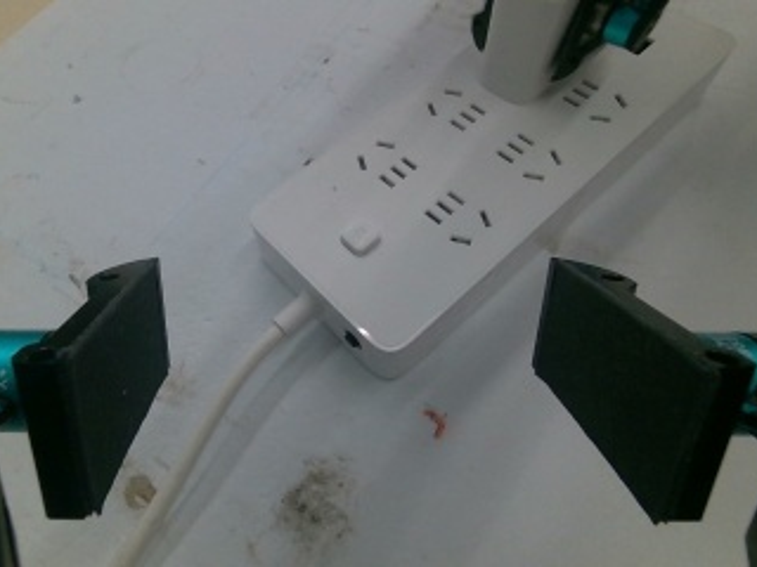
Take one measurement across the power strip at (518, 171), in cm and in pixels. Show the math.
True span ≈ 8.4 cm
Endpoints: (436, 82), (564, 221)
Apparent span = √((564 - 436)² + (221 - 82)²) = 189 px
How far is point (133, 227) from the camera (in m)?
0.25
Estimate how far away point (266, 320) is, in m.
0.22
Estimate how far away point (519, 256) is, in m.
0.20
